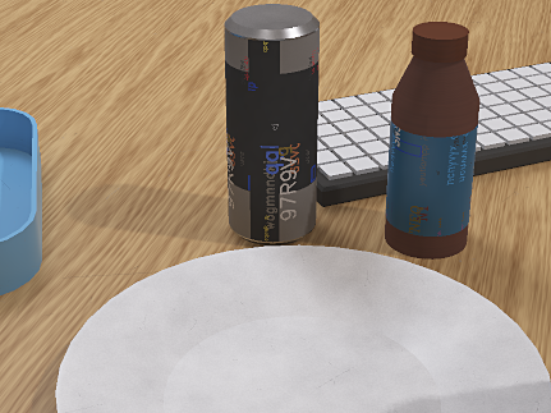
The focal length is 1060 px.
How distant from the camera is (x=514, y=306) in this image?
57.5 cm

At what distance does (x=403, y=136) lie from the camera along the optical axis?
1.932 ft

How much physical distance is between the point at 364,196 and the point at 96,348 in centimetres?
23.1

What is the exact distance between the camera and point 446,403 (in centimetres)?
49.6

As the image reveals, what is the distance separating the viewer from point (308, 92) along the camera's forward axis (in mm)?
589

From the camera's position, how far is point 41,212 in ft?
2.16

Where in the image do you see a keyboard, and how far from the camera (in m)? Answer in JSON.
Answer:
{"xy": [538, 116], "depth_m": 0.752}

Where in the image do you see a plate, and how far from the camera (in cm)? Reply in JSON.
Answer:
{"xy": [303, 375], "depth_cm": 51.5}

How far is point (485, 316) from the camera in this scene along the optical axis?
53.7 centimetres

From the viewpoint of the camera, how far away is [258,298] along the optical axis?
565mm

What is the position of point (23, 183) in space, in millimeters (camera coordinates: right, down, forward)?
(-166, -15, 693)

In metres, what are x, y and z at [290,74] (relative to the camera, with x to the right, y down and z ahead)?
(0.008, -0.072, 0.576)

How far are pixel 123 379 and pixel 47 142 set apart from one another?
300 millimetres

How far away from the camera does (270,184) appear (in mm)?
606
